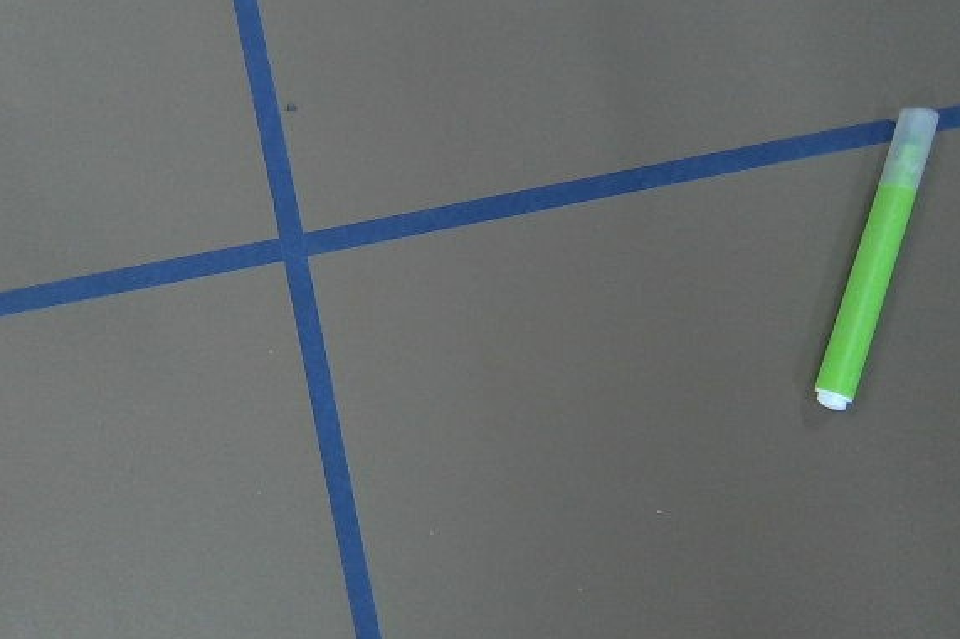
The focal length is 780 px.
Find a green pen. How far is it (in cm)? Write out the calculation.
Pixel: (886, 222)
Edge pixels: (829, 407), (922, 108)
Size in pixels = √((922 - 829)² + (407 - 108)²) = 313 px
Real size ≈ 13.5 cm
Depth = focal length × real size / size in pixels = 780 × 13.5 / 313 = 33.6 cm
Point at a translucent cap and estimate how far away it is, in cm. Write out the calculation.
Pixel: (917, 125)
Edge pixels: (900, 183), (921, 107)
Size in pixels = √((921 - 900)² + (183 - 107)²) = 79 px
Real size ≈ 3.5 cm
Depth = focal length × real size / size in pixels = 780 × 3.5 / 79 = 34.6 cm
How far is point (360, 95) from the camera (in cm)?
33.9
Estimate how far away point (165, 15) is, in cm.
33.8
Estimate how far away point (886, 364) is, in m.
0.341
